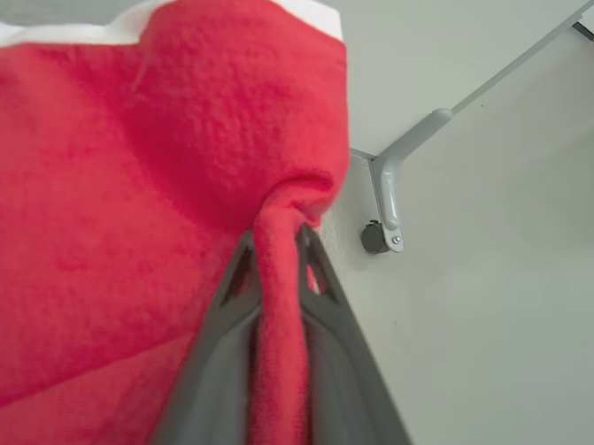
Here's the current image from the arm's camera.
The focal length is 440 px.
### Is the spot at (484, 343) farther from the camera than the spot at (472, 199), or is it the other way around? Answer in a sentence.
In terms of distance to the camera, between the spot at (484, 343) and the spot at (472, 199) the larger belongs to the spot at (472, 199).

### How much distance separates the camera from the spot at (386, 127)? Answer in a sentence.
In camera coordinates, the spot at (386, 127) has a depth of 807 millimeters.

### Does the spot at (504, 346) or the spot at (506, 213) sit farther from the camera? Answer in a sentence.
Of the spot at (504, 346) and the spot at (506, 213), the one farther from the camera is the spot at (506, 213).

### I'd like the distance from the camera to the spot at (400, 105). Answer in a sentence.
The spot at (400, 105) appears at a camera distance of 756 millimeters.

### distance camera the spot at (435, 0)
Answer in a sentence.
The estimated depth of the spot at (435, 0) from the camera is 576 millimeters.

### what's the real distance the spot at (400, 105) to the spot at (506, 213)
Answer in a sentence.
The straight-line distance between the spot at (400, 105) and the spot at (506, 213) is 561 millimeters.

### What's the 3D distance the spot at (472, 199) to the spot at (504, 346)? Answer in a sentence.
The real-world distance between the spot at (472, 199) and the spot at (504, 346) is approximately 343 millimeters.

